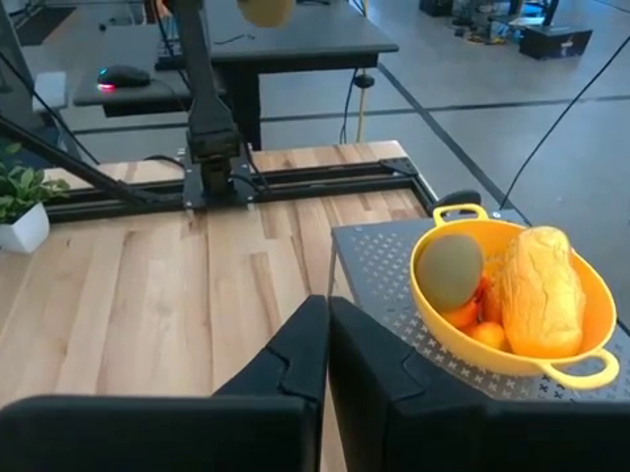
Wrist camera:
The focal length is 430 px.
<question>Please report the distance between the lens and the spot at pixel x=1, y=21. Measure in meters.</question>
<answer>approx. 1.374 meters</answer>
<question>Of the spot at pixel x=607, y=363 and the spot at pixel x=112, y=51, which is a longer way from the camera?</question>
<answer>the spot at pixel x=112, y=51</answer>
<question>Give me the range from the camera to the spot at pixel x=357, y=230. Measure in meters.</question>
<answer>approx. 0.497 meters</answer>
